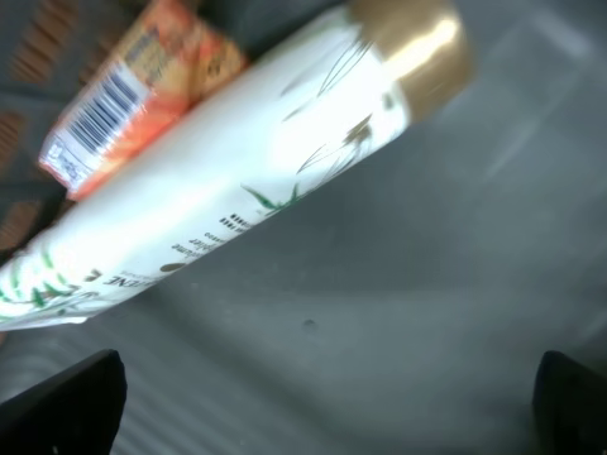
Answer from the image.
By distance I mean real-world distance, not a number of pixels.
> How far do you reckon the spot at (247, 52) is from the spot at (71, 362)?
They're about 189 mm apart.
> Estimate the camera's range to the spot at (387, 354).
I'd say 201 mm.
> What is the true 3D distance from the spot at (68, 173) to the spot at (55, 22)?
Roughly 51 mm.
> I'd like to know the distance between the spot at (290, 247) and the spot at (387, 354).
About 72 mm, straight-line.
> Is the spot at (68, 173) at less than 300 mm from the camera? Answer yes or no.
Yes
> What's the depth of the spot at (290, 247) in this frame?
The spot at (290, 247) sits about 197 mm away.
